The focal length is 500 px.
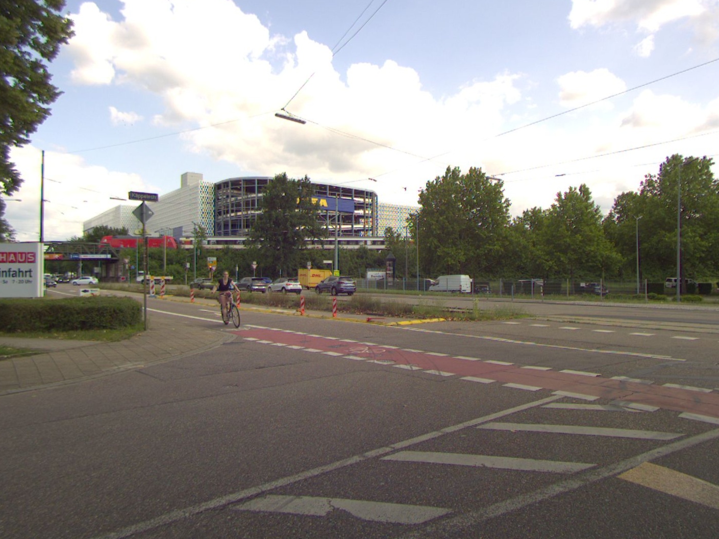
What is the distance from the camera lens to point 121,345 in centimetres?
1049

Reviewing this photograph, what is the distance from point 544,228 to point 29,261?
61.6 meters

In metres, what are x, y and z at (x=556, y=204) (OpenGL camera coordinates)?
(25.59, 8.11, -65.78)

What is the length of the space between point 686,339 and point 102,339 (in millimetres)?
12926

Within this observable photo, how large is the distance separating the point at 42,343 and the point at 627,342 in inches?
483

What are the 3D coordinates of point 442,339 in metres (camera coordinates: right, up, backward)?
(1.89, -1.54, -11.58)

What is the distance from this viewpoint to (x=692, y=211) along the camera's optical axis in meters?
64.4

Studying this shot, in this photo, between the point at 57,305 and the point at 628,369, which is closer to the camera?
the point at 628,369

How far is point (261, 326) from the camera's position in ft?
48.2

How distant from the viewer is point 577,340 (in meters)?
11.6

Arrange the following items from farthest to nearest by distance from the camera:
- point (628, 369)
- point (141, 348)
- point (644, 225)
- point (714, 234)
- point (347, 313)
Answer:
point (644, 225)
point (714, 234)
point (347, 313)
point (141, 348)
point (628, 369)

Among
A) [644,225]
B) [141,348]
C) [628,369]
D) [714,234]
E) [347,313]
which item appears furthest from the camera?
[644,225]

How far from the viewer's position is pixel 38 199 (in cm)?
3840

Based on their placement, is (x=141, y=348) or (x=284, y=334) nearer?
(x=141, y=348)

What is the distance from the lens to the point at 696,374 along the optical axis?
24.3 feet

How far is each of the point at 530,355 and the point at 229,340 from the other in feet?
22.6

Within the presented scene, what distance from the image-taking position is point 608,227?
72444mm

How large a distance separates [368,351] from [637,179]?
7159 cm

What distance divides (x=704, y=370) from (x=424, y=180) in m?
59.9

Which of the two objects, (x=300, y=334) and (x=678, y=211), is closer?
(x=300, y=334)

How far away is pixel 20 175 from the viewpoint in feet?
150

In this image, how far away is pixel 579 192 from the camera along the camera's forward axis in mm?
64899

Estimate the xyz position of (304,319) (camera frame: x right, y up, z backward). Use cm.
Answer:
(-181, -157, -1642)
